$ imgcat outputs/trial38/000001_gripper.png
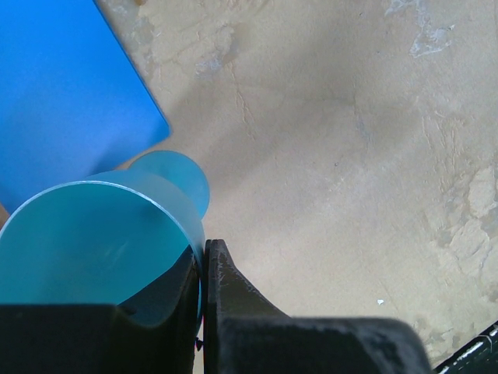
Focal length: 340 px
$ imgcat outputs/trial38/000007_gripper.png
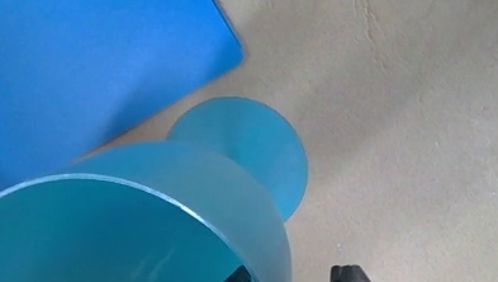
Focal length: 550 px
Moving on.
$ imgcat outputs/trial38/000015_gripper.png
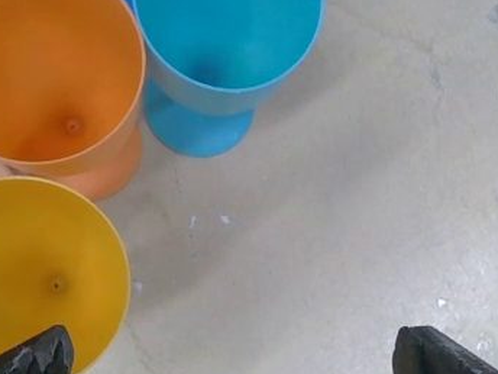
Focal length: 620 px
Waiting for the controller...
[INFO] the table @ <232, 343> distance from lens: 41 cm
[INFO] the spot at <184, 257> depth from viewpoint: 41 cm
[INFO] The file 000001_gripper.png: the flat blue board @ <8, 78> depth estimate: 24 cm
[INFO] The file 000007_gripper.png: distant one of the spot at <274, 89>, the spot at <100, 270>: the spot at <274, 89>
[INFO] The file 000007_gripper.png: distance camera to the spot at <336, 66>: 27 cm
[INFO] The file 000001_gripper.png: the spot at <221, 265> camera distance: 11 cm
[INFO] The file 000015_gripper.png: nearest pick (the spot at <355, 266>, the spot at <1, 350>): the spot at <1, 350>
